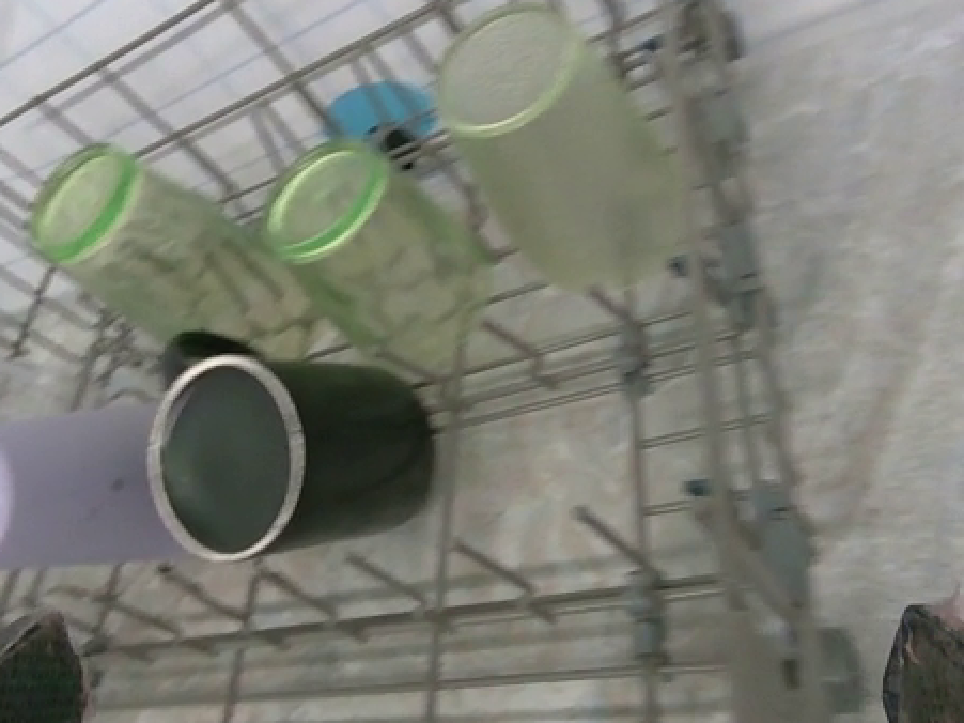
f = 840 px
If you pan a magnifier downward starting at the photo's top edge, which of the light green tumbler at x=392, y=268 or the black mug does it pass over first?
the light green tumbler
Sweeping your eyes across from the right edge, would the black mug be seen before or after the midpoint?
after
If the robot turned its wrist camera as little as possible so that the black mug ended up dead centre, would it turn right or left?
left
